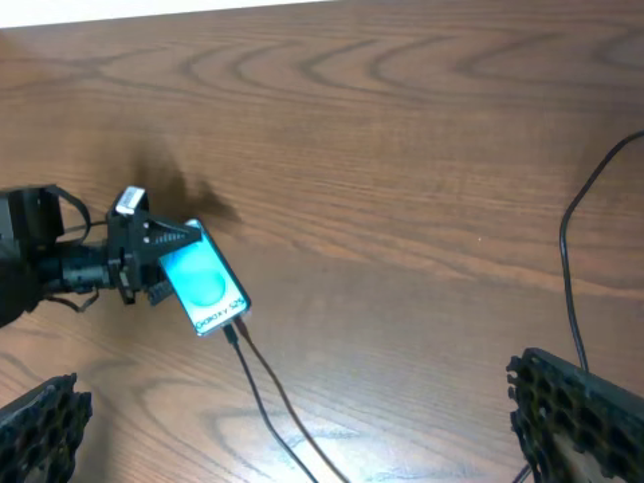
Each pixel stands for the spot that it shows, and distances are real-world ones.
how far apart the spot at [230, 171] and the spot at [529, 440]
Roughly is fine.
I get 0.53 metres.
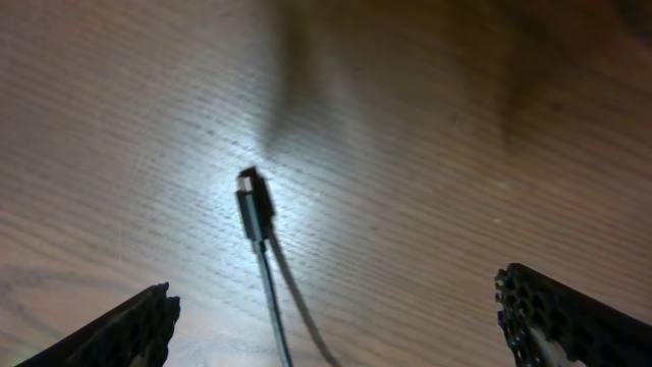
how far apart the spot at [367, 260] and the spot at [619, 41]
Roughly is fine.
I get 0.13 metres.
